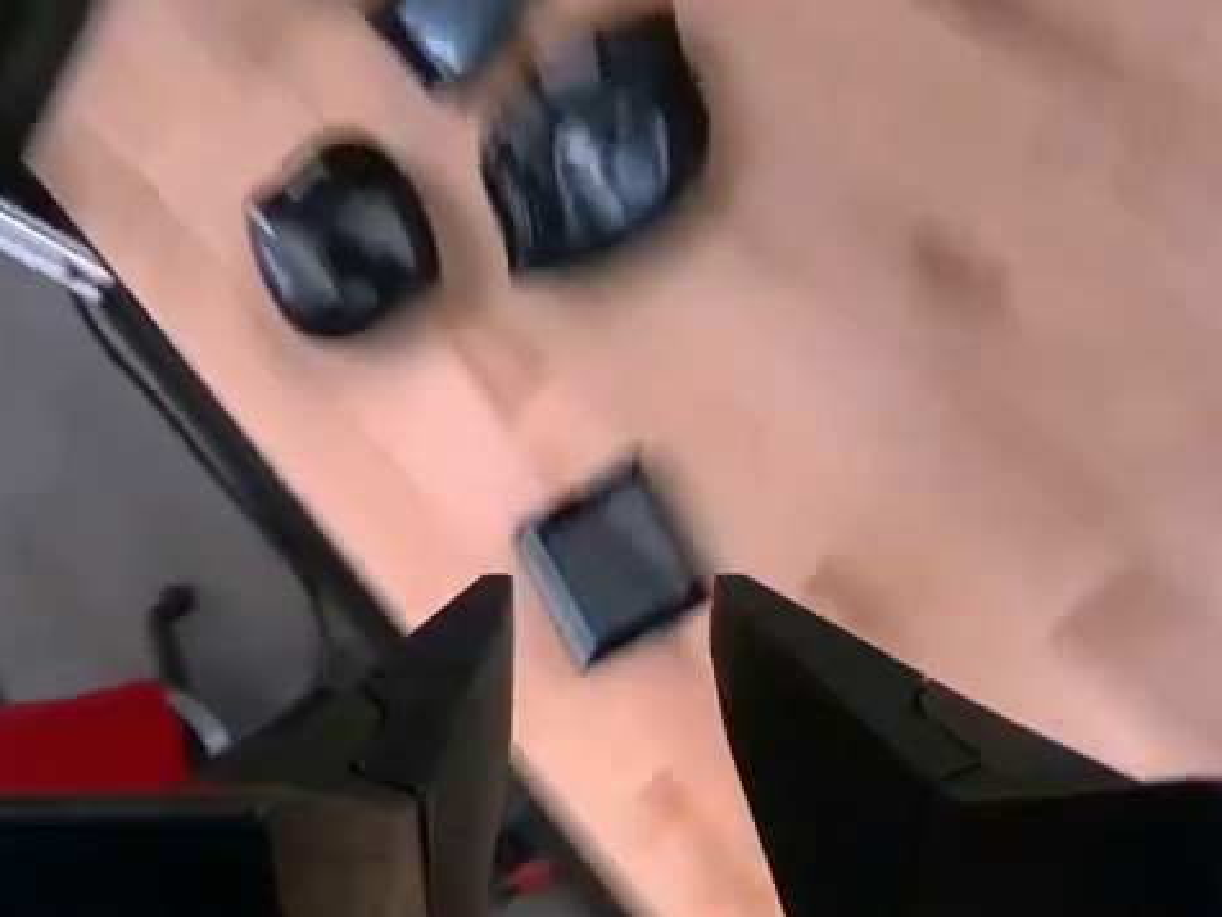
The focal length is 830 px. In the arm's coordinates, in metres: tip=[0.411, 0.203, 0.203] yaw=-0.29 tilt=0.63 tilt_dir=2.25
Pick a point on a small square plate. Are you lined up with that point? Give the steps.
Small square plate: pixel (609, 566)
Going straight down, the gripper lands at: (881, 506)
Offset right in the picture ≈ -0.097 m
Offset up in the picture ≈ -0.026 m
Picture right, in the arm's axes = (cos(yaw), sin(yaw)) = (cos(-0.29), sin(-0.29)) = (0.958, -0.286)
Picture up, in the arm's axes = (-sin(yaw), cos(yaw)) = (0.286, 0.958)
Move = offset right * picture right + offset up * picture up = -0.097 * (0.958, -0.286) + (-0.026) * (0.286, 0.958) = (-0.100, 0.003) m
Target = tip + move = (0.411, 0.203) + (-0.100, 0.003) = (0.311, 0.206) m
Distance to move = sqrt((-0.100)^2 + 0.003^2) = 0.100 m
Lined up (within 0.02 m)? 0.100 >= 0.02, so no
